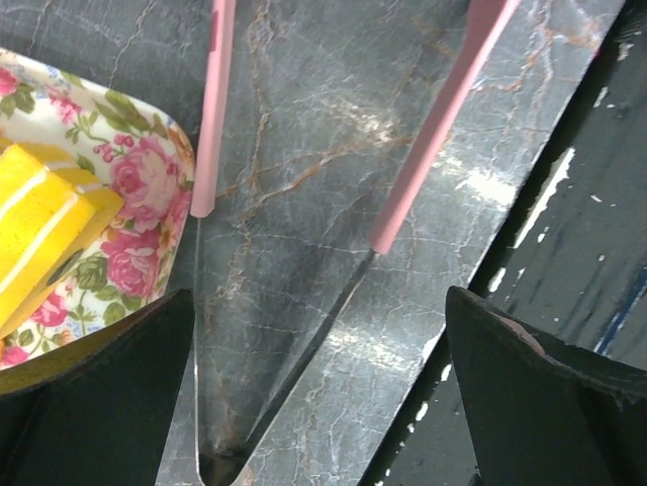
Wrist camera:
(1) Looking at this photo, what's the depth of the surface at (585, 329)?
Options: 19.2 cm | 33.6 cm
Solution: 19.2 cm
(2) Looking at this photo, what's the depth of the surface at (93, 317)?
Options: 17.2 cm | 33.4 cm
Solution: 17.2 cm
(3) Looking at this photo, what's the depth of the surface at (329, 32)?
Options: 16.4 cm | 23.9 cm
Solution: 16.4 cm
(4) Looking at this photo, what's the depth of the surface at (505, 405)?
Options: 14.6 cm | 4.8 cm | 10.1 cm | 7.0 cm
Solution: 10.1 cm
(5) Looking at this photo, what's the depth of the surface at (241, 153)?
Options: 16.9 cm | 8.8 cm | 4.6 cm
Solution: 16.9 cm
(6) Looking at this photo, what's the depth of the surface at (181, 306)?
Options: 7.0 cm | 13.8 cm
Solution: 13.8 cm
